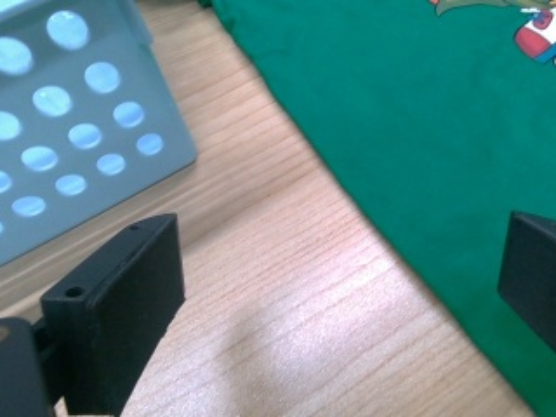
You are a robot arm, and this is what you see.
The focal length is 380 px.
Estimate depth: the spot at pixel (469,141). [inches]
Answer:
5.7 in
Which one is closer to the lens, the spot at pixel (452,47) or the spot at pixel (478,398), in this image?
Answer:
the spot at pixel (478,398)
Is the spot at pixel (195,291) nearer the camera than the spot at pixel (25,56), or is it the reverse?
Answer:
the spot at pixel (25,56)
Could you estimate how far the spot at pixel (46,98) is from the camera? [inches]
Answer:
4.3 in
